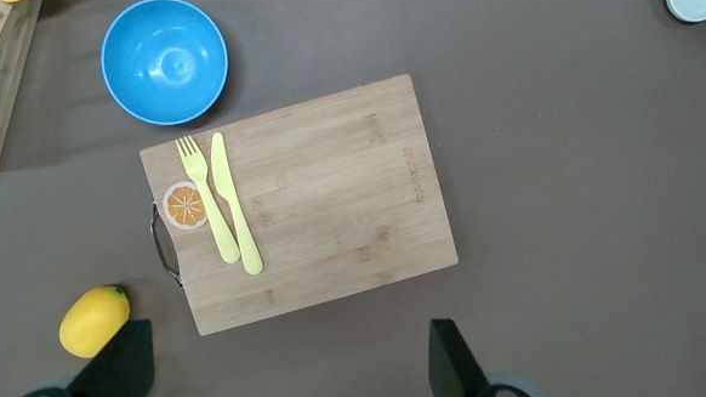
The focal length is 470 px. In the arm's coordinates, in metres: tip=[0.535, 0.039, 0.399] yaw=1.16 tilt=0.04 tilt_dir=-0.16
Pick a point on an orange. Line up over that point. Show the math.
Orange: pixel (184, 208)
Where the gripper would land: (310, 164)
Gap right in the image ≈ -0.147 m
Gap up in the image ≈ -0.048 m
Image right, in the arm's axes = (cos(yaw), sin(yaw)) = (cos(1.16), sin(1.16)) = (0.399, 0.917)
Image up, in the arm's axes = (-sin(yaw), cos(yaw)) = (-0.917, 0.399)
Move = gap right × image right + gap up × image up = -0.147 × (0.399, 0.917) + (-0.048) × (-0.917, 0.399) = (-0.015, -0.154) m
Goal = tip + move = (0.535, 0.039) + (-0.015, -0.154) = (0.520, -0.115) m
Distance to move = √((-0.015)² + (-0.154)²) = 0.155 m
Lined up before moving (within 0.02 m)? 0.155 ≥ 0.02, so no
